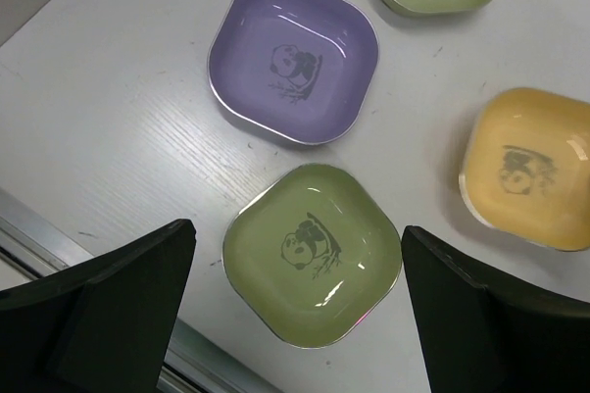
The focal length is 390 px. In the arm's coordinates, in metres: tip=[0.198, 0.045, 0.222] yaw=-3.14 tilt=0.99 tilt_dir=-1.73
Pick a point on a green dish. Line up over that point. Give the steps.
Green dish: at (313, 248)
Where the gripper would land: (251, 225)
Error right in the picture ≈ 0.059 m
Error up in the picture ≈ -0.022 m
Picture right, in the arm's axes = (cos(yaw), sin(yaw)) = (cos(-3.14), sin(-3.14)) = (-1.000, -0.002)
Picture up, in the arm's axes = (-sin(yaw), cos(yaw)) = (0.002, -1.000)
Move = error right * picture right + error up * picture up = 0.059 * (-1.000, -0.002) + (-0.022) * (0.002, -1.000) = (-0.059, 0.022) m
New position = tip + move = (0.198, 0.045) + (-0.059, 0.022) = (0.139, 0.067) m
Length of the move = sqrt((-0.059)^2 + 0.022^2) = 0.063 m
Lined up to begin with (within 0.02 m)? 0.063 >= 0.02, so no
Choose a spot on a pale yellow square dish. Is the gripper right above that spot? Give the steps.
Pale yellow square dish: at (541, 144)
Where the gripper would land: (251, 225)
Error right in the picture ≈ 0.284 m
Error up in the picture ≈ 0.083 m
Picture right, in the arm's axes = (cos(yaw), sin(yaw)) = (cos(-3.14), sin(-3.14)) = (-1.000, -0.002)
Picture up, in the arm's axes = (-sin(yaw), cos(yaw)) = (0.002, -1.000)
Move = error right * picture right + error up * picture up = 0.284 * (-1.000, -0.002) + 0.083 * (0.002, -1.000) = (-0.284, -0.084) m
New position = tip + move = (0.198, 0.045) + (-0.284, -0.084) = (-0.086, -0.039) m
Length of the move = sqrt((-0.284)^2 + (-0.084)^2) = 0.296 m
Lined up (within 0.02 m)? 0.296 >= 0.02, so no
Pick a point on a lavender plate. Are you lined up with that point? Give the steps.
Lavender plate: at (295, 52)
Where the gripper would land: (251, 225)
Error right in the picture ≈ 0.038 m
Error up in the picture ≈ 0.168 m
Picture right, in the arm's axes = (cos(yaw), sin(yaw)) = (cos(-3.14), sin(-3.14)) = (-1.000, -0.002)
Picture up, in the arm's axes = (-sin(yaw), cos(yaw)) = (0.002, -1.000)
Move = error right * picture right + error up * picture up = 0.038 * (-1.000, -0.002) + 0.168 * (0.002, -1.000) = (-0.038, -0.168) m
New position = tip + move = (0.198, 0.045) + (-0.038, -0.168) = (0.160, -0.123) m
Length of the move = sqrt((-0.038)^2 + (-0.168)^2) = 0.172 m
Lined up (within 0.02 m)? 0.172 >= 0.02, so no
